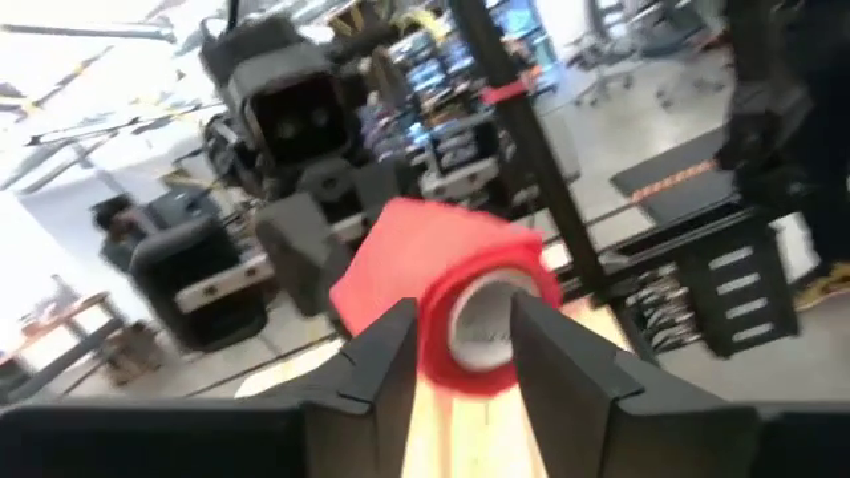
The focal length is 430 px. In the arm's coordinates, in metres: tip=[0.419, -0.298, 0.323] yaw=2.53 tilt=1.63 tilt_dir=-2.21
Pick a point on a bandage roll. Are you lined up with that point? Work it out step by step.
Bandage roll: pixel (464, 299)
Where the gripper would land if it went straight down: (468, 318)
Offset right in the picture ≈ 0.000 m
Offset up in the picture ≈ 0.005 m
Picture right, in the arm's axes = (cos(yaw), sin(yaw)) = (cos(2.53), sin(2.53)) = (-0.819, 0.574)
Picture up, in the arm's axes = (-sin(yaw), cos(yaw)) = (-0.574, -0.819)
Move = offset right · picture right + offset up · picture up = 0.000 · (-0.819, 0.574) + 0.005 · (-0.574, -0.819) = (-0.003, -0.004) m
New position = tip + move = (0.419, -0.298) + (-0.003, -0.004) = (0.416, -0.302) m
Distance to move = √((-0.003)² + (-0.004)²) = 0.005 m
Lined up (within 0.02 m)? 0.005 < 0.02, so yes
